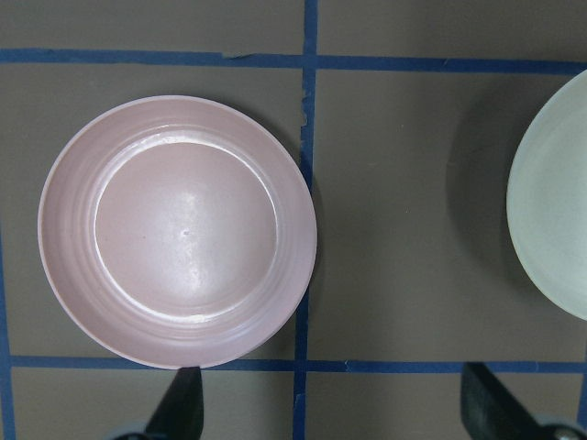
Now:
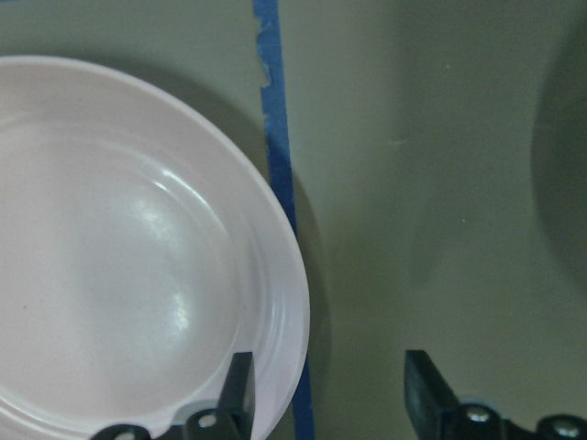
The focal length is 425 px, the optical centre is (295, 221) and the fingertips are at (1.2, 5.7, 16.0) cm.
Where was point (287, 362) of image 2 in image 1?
[298, 284]
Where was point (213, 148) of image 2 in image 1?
[272, 155]
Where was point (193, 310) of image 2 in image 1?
[244, 250]
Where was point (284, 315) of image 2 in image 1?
[301, 256]
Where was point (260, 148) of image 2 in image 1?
[297, 158]
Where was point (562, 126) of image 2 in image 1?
[462, 165]
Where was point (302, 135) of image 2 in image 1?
[320, 154]
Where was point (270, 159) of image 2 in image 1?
[301, 165]
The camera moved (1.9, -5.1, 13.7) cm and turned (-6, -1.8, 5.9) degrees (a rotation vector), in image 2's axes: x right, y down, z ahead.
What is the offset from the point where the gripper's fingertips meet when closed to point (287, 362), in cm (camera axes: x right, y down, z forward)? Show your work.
In image 1: (298, 284)
Lens distortion: small
Corrected for the turn = (298, 284) rotated by (6, 1.8, -5.9) degrees = (315, 238)
Disparity in y = 238 − 362 = -124 px
Pixels from centre = 238 − 221 = 17 px
Depth = (focal length × move down − pixels from centre × move ahead) ÷ disparity = (425 × (-5.1) − 17 × 13.7) ÷ (-124) = (-2167.5 − 232.9) ÷ (-124) = -2400.4 ÷ (-124) = 19.4 cm
Right of the camera = (x − centre x) × depth ÷ focal length = (287 − 295) × 19.4 ÷ 425 = -0.4 cm
Down from the camera = (y − centre y) × depth ÷ focal length = (362 − 221) × 19.4 ÷ 425 = 6.4 cm
From the fingertips = (right, down, depth) − fingertips = (-0.4, 6.4, 19.4) − (1.2, 5.7, 16.0) = (-1.6, 0.7, 3.4) cm
Between the fingers? no
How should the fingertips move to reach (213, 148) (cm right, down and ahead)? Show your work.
In image 1: (272, 155)
Lens distortion: small
Corrected for the turn = (272, 155) rotated by (6, 1.8, -5.9) degrees = (276, 111)
Disparity in x = 276 − 213 = 63 px
Pixels from centre = 276 − 295 = -19 px
Depth = (focal length × move right − pixels from centre × move ahead) ÷ disparity = (425 × 1.9 − (-19) × 13.7) ÷ 63 = (807.5 − (-260.3)) ÷ 63 = 1067.8 ÷ 63 = 16.9 cm
Right of the camera = (x − centre x) × depth ÷ focal length = (213 − 295) × 16.9 ÷ 425 = -3.3 cm
Down from the camera = (y − centre y) × depth ÷ focal length = (148 − 221) × 16.9 ÷ 425 = -2.9 cm
From the fingertips = (right, down, depth) − fingertips = (-3.3, -2.9, 16.9) − (1.2, 5.7, 16.0) = (-4.5, -8.6, 0.9) cm
Between the fingers? no
